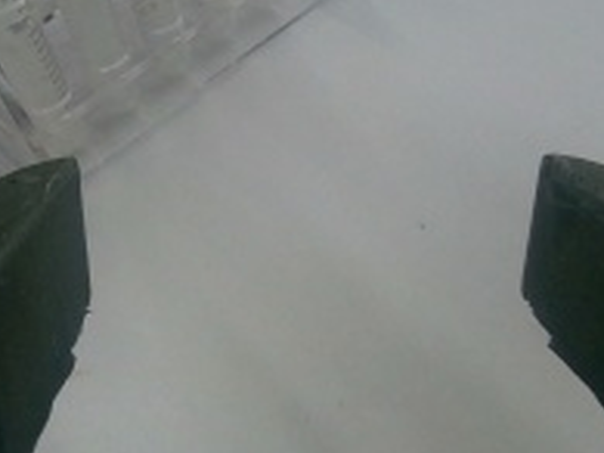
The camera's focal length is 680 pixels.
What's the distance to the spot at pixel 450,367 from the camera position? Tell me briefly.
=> The distance from the camera to the spot at pixel 450,367 is 7.4 inches.
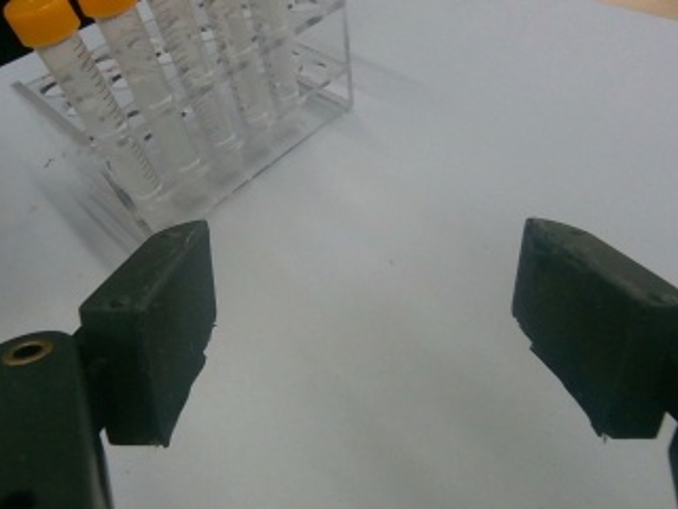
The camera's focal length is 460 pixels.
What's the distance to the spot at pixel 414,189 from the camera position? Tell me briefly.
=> The distance from the camera to the spot at pixel 414,189 is 9.9 inches.
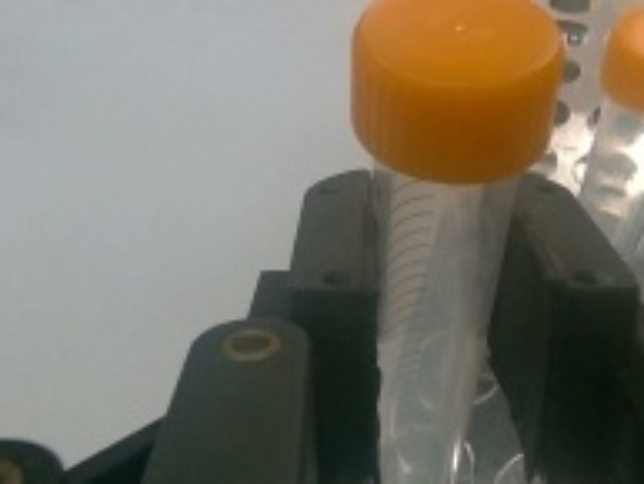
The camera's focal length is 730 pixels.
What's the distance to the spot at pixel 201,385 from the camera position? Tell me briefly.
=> The distance from the camera to the spot at pixel 201,385 is 2.7 inches.
